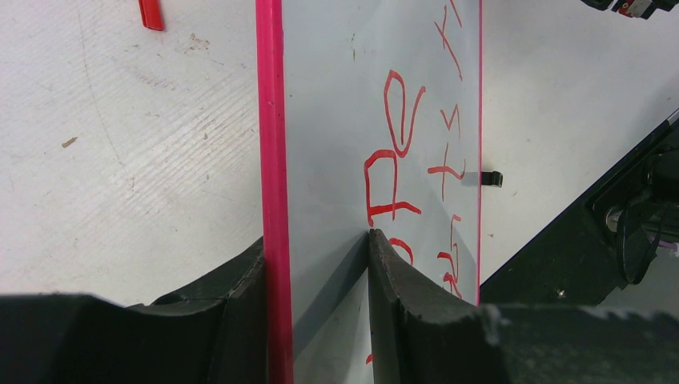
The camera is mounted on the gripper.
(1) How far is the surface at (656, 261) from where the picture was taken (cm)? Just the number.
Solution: 42
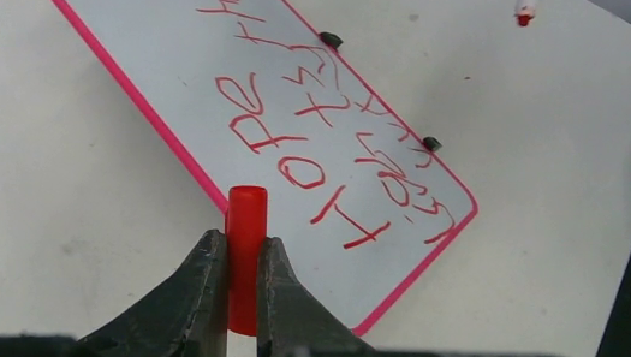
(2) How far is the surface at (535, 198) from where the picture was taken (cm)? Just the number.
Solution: 55
